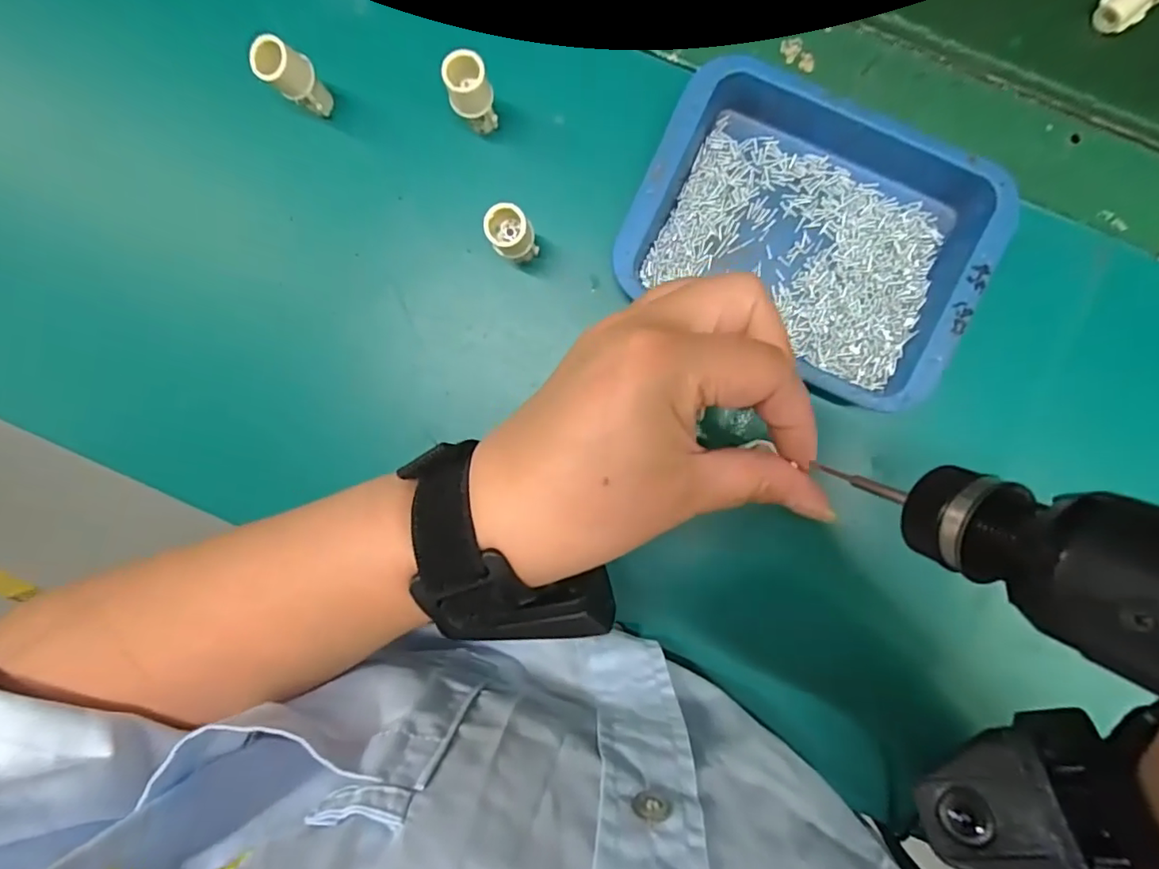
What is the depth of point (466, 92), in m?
0.255
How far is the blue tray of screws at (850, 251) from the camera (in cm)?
26.1
